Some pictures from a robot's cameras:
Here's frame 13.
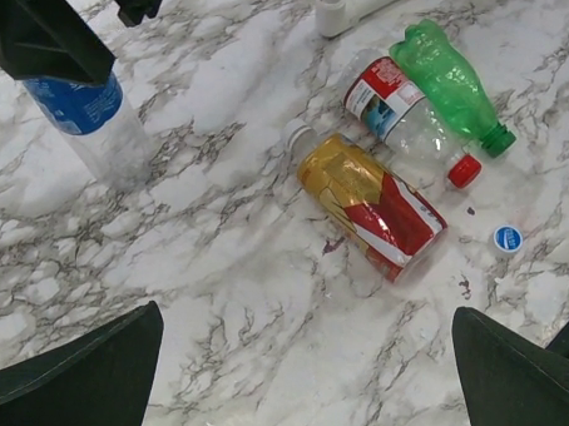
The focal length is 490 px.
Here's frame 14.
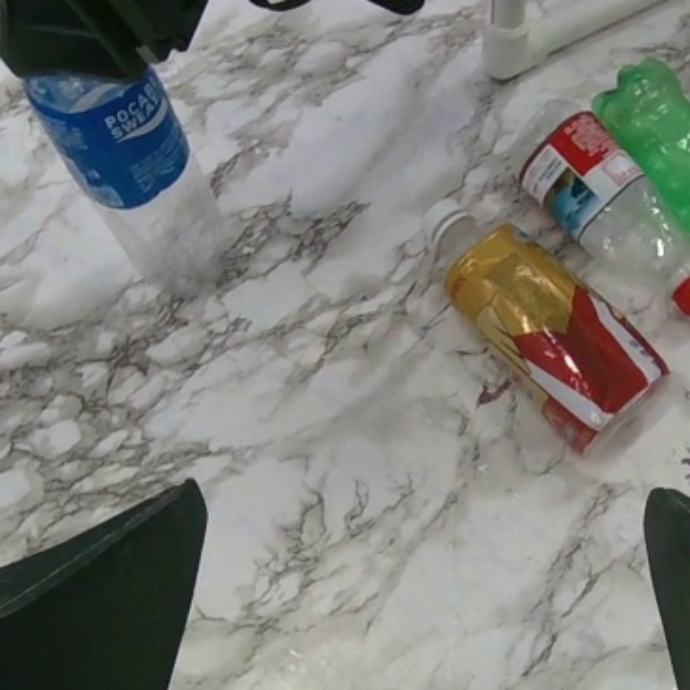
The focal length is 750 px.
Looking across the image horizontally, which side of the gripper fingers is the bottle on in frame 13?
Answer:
Right
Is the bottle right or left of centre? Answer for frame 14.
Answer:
Right
